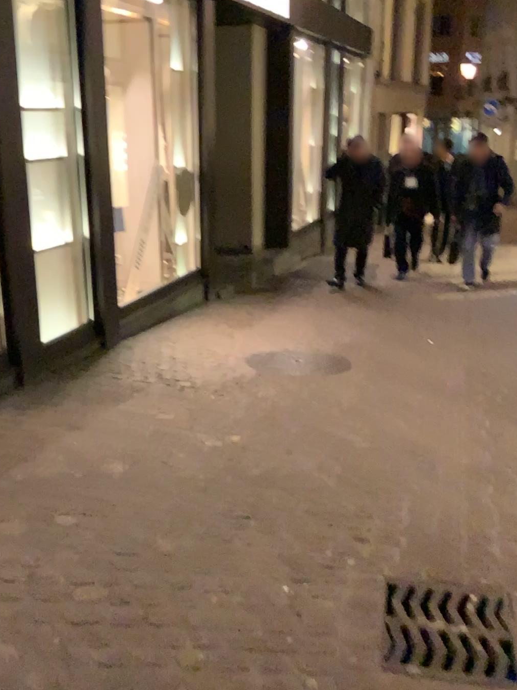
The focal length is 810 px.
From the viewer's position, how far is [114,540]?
2836 mm

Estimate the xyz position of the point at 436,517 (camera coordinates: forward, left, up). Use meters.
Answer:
(3.11, -0.68, -0.66)

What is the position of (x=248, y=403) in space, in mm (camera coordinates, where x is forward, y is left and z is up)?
(4436, 53, -319)

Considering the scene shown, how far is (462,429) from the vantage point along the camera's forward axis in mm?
4144

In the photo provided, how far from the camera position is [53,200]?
4.78 m

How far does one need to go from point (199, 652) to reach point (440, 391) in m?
2.92

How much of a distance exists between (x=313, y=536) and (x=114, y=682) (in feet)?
3.43

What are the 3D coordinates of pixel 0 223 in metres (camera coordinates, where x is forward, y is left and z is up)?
(4.41, 1.41, 0.67)

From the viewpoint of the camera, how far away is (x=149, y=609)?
2.41 m

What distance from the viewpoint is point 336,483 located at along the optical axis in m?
3.41

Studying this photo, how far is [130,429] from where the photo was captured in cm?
397

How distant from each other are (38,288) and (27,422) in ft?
3.39

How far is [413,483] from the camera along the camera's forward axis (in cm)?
343

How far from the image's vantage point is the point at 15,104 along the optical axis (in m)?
4.38

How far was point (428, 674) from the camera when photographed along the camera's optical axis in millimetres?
2180
